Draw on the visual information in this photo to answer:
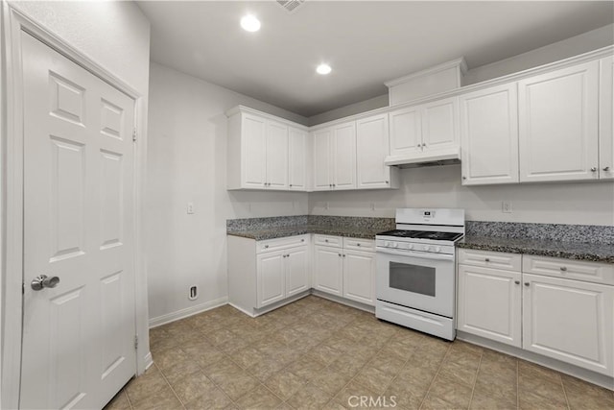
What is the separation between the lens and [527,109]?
7.43 feet

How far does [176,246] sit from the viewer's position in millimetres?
2857

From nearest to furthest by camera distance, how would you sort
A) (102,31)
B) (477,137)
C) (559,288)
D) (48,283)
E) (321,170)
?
(48,283)
(102,31)
(559,288)
(477,137)
(321,170)

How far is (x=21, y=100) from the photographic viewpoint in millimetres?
1109

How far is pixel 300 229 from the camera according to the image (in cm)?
378

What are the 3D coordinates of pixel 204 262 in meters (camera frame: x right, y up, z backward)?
(-1.23, -0.69, -3.10)

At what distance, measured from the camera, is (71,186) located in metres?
1.37

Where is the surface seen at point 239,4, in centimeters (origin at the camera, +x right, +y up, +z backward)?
(-51, 150, -193)

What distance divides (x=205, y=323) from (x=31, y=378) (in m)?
1.68

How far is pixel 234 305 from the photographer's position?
3209 millimetres

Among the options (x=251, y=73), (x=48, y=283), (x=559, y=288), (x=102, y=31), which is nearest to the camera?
(x=48, y=283)

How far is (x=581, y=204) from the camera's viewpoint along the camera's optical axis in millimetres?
2262

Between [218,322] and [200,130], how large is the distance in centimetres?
220

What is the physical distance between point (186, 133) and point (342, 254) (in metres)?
2.33

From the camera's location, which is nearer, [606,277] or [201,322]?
[606,277]

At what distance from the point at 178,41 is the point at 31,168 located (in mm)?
1796

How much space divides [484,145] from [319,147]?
2040mm

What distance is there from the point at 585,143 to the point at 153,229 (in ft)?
12.8

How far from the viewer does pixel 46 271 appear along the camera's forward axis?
4.08ft

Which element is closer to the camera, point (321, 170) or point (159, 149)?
point (159, 149)

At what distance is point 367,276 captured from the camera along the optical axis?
3000mm

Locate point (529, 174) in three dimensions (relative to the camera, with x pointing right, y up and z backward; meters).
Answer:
(1.95, 0.27, -2.27)

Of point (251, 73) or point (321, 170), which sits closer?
point (251, 73)
